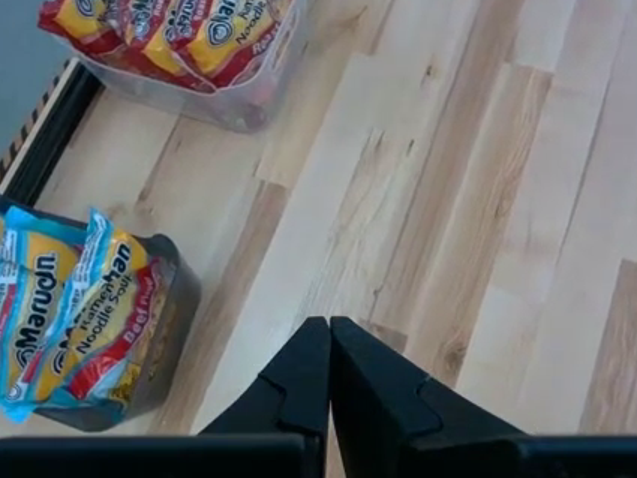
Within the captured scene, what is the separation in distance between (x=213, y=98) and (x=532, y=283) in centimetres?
29.5

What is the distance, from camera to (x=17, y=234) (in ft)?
1.012

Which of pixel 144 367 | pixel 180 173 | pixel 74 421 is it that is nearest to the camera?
pixel 74 421

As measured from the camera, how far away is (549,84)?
1.459 feet

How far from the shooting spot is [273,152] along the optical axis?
1.446 feet

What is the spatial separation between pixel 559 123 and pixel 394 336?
0.232 m

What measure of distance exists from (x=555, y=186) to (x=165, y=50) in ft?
1.084

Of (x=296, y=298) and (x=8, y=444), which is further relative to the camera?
(x=296, y=298)

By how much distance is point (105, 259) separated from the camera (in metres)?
0.302

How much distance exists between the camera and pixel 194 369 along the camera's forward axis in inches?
15.04

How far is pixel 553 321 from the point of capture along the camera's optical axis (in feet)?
1.246

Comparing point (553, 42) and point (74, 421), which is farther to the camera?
point (553, 42)

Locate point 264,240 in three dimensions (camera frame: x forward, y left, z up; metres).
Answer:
(0.414, 0.047, -0.001)

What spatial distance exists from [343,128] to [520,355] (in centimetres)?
23.8

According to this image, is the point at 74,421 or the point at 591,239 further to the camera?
the point at 591,239

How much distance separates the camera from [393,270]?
1.311 ft

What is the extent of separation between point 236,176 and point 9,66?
150.9 centimetres

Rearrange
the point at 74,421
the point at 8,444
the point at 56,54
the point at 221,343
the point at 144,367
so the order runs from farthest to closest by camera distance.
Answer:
the point at 56,54 → the point at 221,343 → the point at 144,367 → the point at 74,421 → the point at 8,444

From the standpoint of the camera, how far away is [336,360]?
8.7cm

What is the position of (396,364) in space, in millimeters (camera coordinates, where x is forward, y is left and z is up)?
(80, -13, -21)

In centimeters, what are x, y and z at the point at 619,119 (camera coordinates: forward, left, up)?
(43.0, -25.2, 10.1)

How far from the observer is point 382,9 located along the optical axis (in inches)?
19.01

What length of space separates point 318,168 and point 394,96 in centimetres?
9.8
